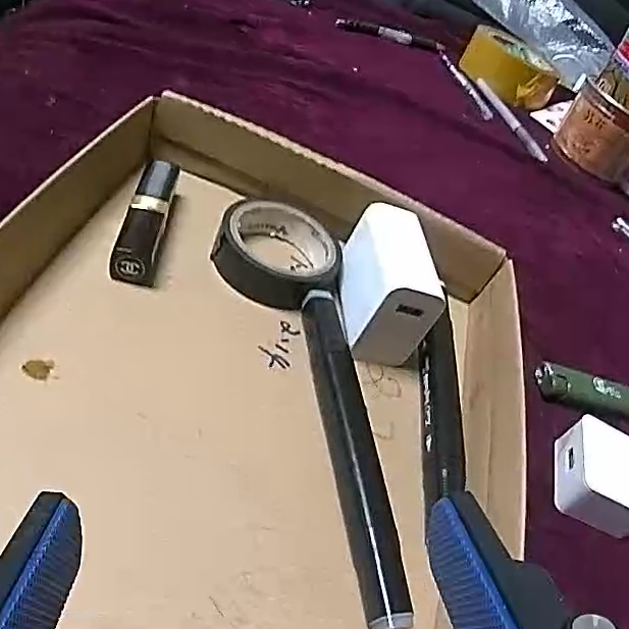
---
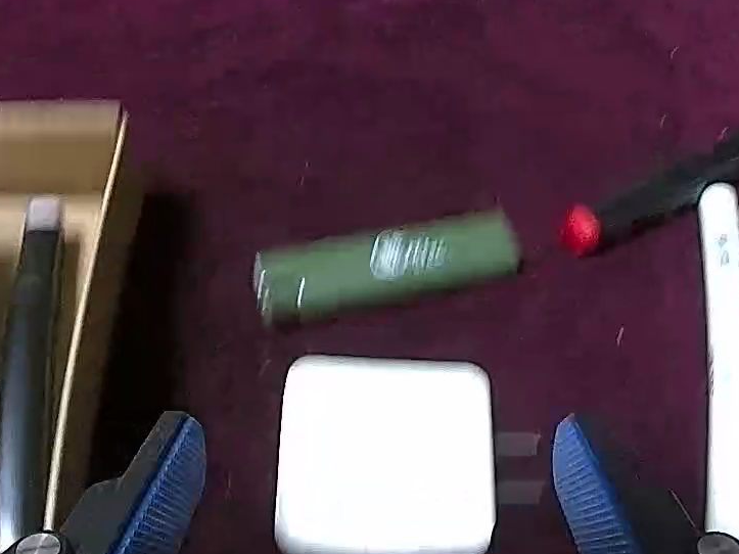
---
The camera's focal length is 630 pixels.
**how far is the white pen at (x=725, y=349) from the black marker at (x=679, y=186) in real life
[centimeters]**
Around 6.5 centimeters, point to point.

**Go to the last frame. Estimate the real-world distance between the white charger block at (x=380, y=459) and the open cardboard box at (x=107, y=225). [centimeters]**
About 9.2 centimeters, straight-line.

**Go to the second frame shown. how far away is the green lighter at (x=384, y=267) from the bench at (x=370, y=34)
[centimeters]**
Roughly 12.6 centimeters in a straight line.

